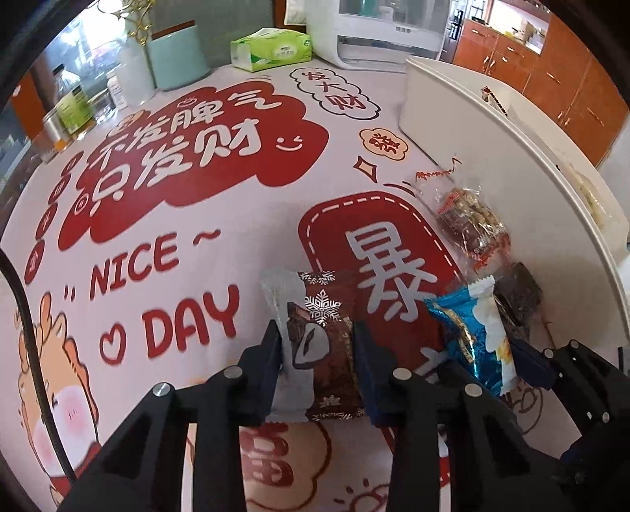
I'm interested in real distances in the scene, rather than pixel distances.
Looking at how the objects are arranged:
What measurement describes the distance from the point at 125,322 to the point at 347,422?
0.15 metres

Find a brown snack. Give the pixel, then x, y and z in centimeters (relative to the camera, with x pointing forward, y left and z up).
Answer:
(327,339), at (10.8, -0.7, -3.3)

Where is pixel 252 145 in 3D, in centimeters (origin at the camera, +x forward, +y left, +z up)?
(20.3, 5.7, 11.5)

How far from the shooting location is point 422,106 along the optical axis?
0.17 metres

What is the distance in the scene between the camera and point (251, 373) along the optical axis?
0.08 meters

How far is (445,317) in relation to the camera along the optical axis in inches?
4.35

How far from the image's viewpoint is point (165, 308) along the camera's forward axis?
0.430ft

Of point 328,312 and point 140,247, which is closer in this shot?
point 328,312

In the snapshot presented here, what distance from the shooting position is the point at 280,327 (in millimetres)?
109

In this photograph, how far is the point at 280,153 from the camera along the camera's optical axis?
197mm

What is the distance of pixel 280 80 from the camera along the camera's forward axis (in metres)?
0.29

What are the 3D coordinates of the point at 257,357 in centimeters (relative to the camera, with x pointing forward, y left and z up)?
(8.8, 2.1, -3.5)

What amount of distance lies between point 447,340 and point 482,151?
0.15 m

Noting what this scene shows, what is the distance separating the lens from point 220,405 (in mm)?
61

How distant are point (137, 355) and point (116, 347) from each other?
2.1 cm

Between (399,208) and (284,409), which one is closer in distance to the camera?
(284,409)

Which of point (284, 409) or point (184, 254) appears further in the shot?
point (184, 254)

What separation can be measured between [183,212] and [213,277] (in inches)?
2.60
